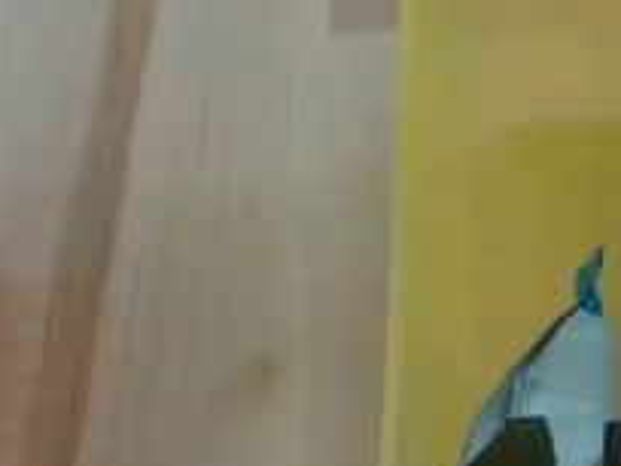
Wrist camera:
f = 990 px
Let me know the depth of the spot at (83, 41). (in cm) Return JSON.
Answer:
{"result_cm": 25.7}
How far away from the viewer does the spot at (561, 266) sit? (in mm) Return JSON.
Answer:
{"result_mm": 204}
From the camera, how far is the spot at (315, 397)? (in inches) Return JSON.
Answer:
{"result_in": 7.8}
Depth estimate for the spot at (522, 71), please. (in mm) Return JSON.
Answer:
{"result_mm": 214}
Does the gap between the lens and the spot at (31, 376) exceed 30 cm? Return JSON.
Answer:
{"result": false}
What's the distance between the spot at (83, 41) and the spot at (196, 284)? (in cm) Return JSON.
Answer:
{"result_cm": 7.6}
